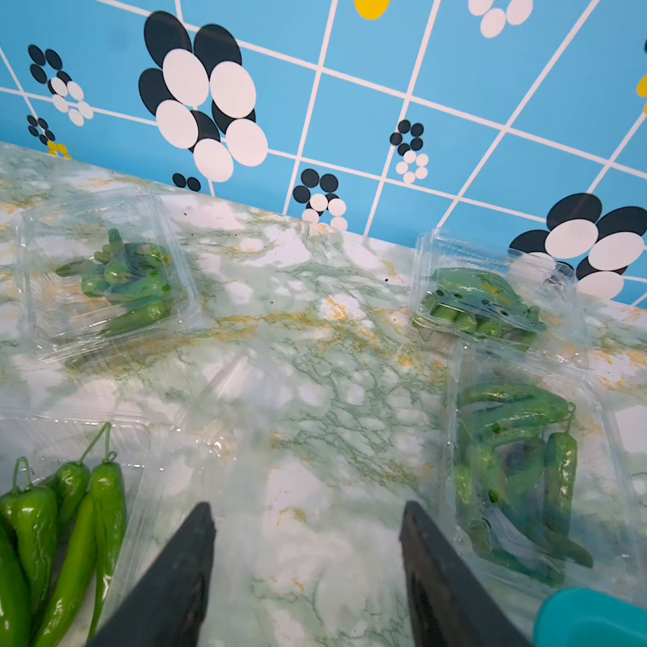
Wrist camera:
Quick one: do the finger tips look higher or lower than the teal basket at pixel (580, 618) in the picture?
Higher.
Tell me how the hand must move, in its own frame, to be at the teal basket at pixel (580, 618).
5.4 in to the right, 4.4 in down, 1.3 in forward.
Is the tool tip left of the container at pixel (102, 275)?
No.
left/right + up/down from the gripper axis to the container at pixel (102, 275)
6.9 in to the left, 1.0 in down.
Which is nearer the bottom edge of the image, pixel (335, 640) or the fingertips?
Pixel (335, 640).
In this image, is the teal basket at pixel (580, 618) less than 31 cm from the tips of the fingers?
Yes.
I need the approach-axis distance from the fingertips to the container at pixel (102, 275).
9.5 in.
